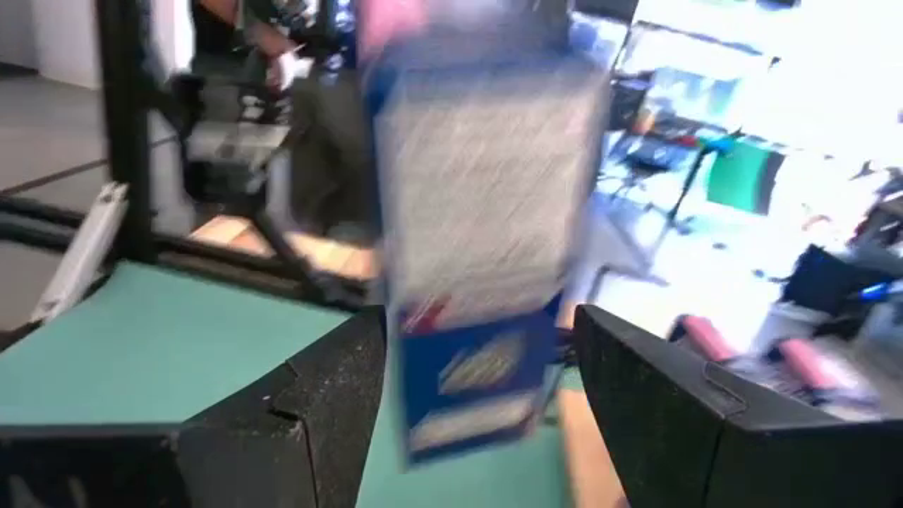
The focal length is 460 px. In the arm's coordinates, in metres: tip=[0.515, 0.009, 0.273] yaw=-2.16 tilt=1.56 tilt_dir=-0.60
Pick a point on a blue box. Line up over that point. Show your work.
Blue box: pixel (480, 239)
Spot straight below the gripper: (494, 327)
Offset right in the image: about -0.010 m
Offset up in the image: about -0.007 m (measured parallel to the ground, though from here the point appears above the landing spot)
Image right, in the arm's axes = (cos(yaw), sin(yaw)) = (cos(-2.16), sin(-2.16)) = (-0.556, -0.831)
Image up, in the arm's axes = (-sin(yaw), cos(yaw)) = (0.831, -0.556)
Move = offset right * image right + offset up * image up = -0.010 * (-0.556, -0.831) + (-0.007) * (0.831, -0.556) = (0.000, 0.012) m
Goal = tip + move = (0.515, 0.009) + (0.000, 0.012) = (0.515, 0.021) m
Length of the move = sqrt(0.000^2 + 0.012^2) = 0.012 m
Lined up before the move (within 0.02 m)? 0.012 < 0.02, so yes
